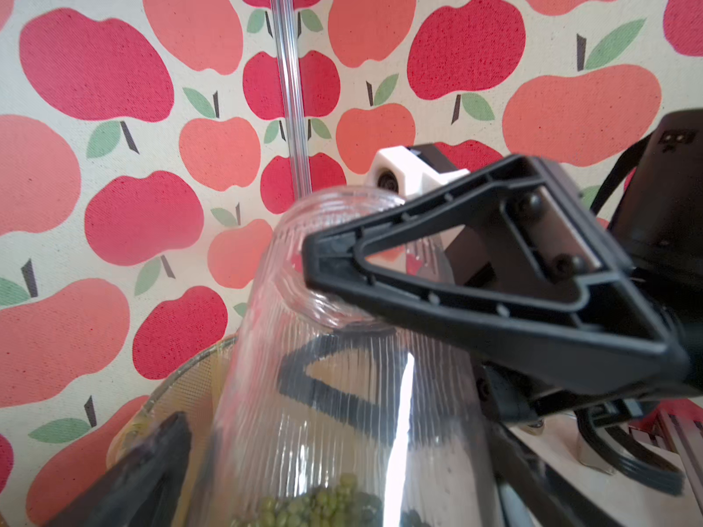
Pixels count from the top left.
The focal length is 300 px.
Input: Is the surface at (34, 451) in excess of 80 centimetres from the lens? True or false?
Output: False
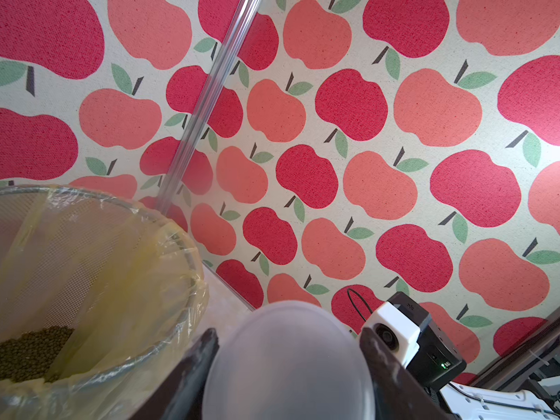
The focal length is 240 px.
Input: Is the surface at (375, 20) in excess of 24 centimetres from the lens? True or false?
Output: True
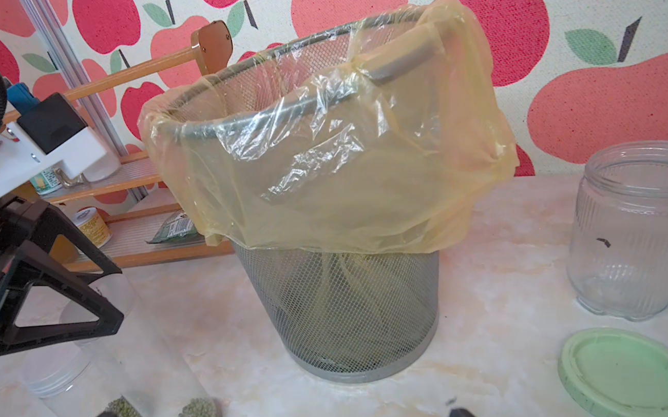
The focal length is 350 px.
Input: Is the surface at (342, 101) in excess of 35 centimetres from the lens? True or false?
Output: False
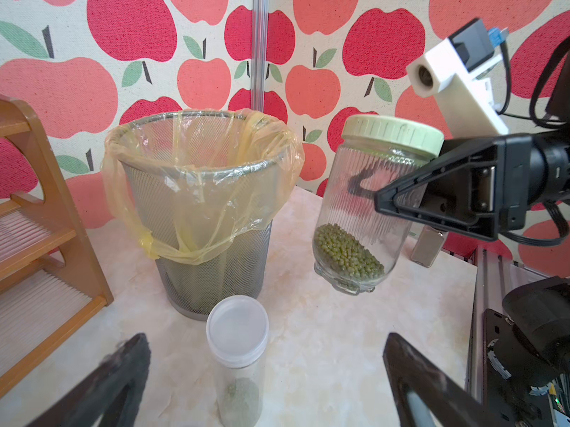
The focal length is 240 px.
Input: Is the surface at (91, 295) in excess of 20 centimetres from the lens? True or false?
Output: True
